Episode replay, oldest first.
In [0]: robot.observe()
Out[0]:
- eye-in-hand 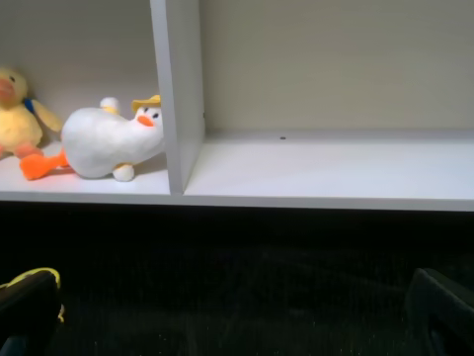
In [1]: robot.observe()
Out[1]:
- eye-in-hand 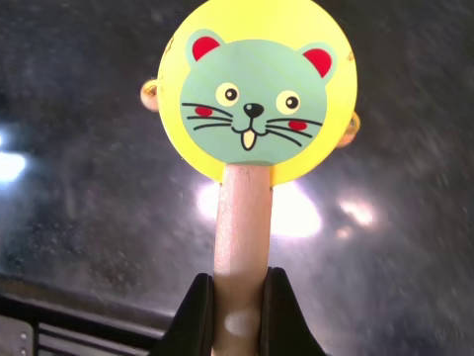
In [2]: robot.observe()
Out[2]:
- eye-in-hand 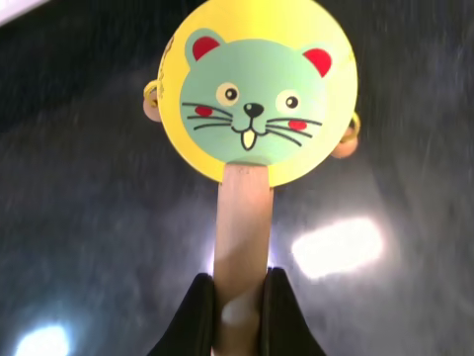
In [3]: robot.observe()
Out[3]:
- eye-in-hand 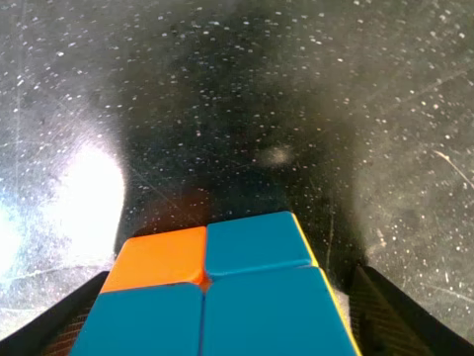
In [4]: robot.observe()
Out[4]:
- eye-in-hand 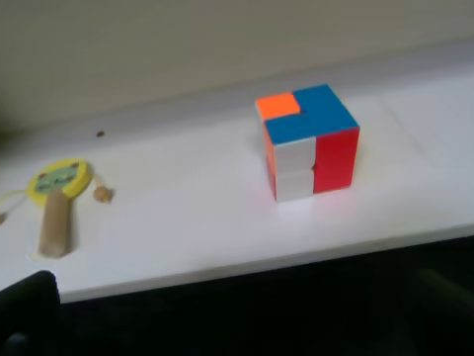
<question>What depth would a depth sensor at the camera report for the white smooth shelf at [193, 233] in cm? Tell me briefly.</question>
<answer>Maybe 21.6 centimetres.</answer>
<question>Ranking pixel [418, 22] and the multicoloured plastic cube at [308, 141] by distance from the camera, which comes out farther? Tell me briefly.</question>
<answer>Farther: pixel [418, 22]</answer>
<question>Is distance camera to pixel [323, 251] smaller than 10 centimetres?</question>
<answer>nope</answer>
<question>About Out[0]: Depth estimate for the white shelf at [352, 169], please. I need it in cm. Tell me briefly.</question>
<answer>Looks like 37.2 centimetres.</answer>
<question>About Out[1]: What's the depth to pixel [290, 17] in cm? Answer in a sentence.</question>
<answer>I'd estimate 7.5 centimetres.</answer>
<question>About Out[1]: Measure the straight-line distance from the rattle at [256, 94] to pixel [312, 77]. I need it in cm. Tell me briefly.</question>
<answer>Somewhere around 1.4 centimetres.</answer>
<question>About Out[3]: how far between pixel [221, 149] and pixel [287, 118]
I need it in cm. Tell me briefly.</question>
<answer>Somewhere around 1.9 centimetres.</answer>
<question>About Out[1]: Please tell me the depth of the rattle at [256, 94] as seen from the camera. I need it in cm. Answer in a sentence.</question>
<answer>The depth is 7.9 centimetres.</answer>
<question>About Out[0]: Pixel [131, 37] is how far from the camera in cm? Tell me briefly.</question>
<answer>Maybe 41.8 centimetres.</answer>
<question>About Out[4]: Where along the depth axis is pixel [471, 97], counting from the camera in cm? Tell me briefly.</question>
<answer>28.3 centimetres from the camera.</answer>
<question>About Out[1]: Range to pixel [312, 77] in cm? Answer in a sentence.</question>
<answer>The depth is 7.8 centimetres.</answer>
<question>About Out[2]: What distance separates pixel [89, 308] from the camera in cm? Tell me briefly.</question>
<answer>Depth: 25.9 centimetres.</answer>
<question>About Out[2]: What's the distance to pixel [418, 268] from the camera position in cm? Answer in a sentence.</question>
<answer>The camera is 24.9 centimetres from pixel [418, 268].</answer>
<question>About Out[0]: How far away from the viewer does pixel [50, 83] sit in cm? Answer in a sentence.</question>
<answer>It's roughly 44.0 centimetres from the lens.</answer>
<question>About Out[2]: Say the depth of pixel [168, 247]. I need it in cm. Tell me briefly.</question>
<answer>About 25.4 centimetres from the camera.</answer>
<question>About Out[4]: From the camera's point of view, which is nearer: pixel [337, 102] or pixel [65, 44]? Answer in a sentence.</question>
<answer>Pixel [337, 102] sits closer.</answer>
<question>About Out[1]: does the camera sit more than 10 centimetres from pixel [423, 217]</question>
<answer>yep</answer>
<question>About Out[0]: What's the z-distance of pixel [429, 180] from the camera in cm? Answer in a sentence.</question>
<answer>It's 34.7 centimetres away.</answer>
